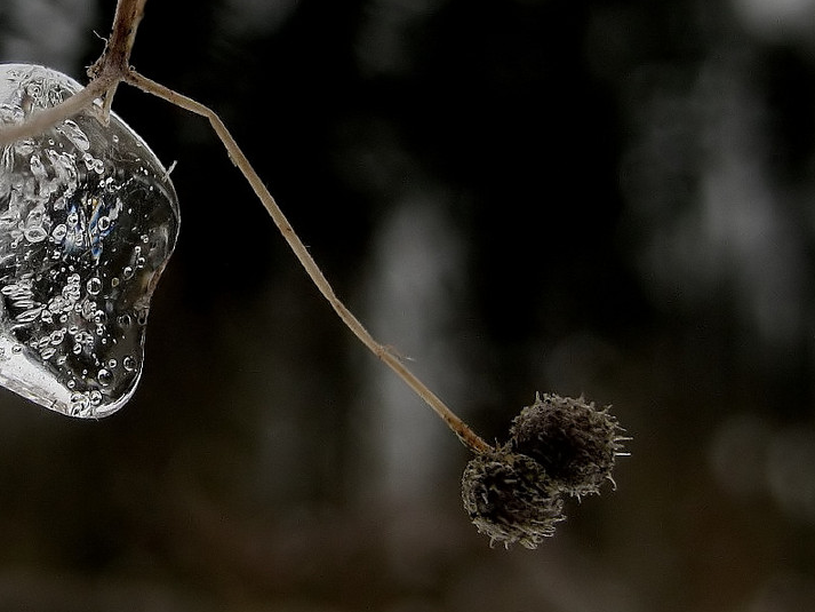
<question>Can you tell how far the dried plant stem seen at x=305, y=256 is from the camera?</question>
<answer>About 89 mm.</answer>
<question>how long is the dried plant stem seen at x=305, y=256 actually, not in the image</question>
<answer>About 25 mm.</answer>
